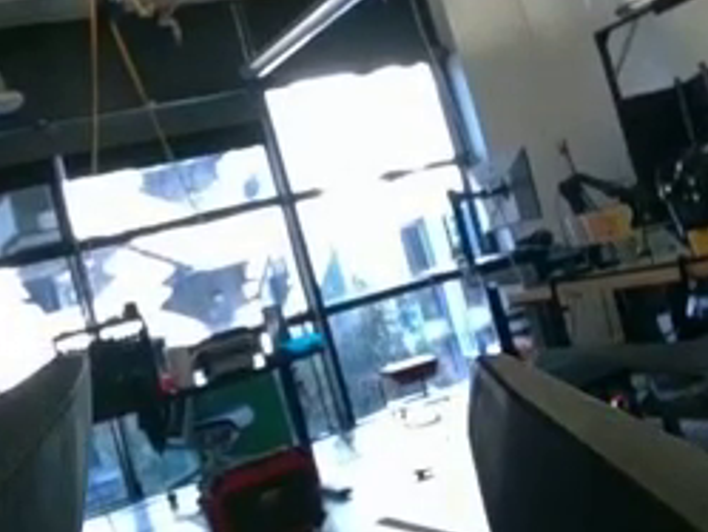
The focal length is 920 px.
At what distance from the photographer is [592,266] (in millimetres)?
3934

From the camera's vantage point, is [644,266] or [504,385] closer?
[504,385]

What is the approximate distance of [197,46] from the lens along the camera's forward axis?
5.58m

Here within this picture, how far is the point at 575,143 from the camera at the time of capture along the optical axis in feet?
18.87

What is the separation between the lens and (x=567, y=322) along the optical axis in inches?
171.77

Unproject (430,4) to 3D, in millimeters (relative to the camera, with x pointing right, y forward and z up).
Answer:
(455, 5849, 1626)

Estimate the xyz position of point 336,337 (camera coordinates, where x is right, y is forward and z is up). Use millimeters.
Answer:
(-120, 5528, -418)

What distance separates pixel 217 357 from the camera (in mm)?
4775

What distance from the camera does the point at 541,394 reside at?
9.6 centimetres

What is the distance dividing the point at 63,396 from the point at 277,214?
550.7 centimetres

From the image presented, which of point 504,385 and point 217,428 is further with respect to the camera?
point 217,428

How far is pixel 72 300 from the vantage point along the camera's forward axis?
16.620 ft

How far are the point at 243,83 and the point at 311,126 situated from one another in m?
0.49

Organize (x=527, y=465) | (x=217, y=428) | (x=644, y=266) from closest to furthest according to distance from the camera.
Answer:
(x=527, y=465), (x=644, y=266), (x=217, y=428)

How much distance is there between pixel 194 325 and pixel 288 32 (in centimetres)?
189.7

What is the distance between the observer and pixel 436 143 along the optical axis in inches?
234.87

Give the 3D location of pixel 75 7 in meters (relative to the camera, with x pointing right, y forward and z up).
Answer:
(-1.561, 4.990, 1.452)

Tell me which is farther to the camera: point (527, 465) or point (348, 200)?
point (348, 200)

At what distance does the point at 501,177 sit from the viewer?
5.66 meters

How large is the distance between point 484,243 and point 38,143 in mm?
2621

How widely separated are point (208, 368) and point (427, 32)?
2.66m

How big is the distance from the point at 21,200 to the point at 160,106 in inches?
39.80

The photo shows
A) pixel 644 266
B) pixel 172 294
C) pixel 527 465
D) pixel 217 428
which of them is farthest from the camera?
pixel 172 294
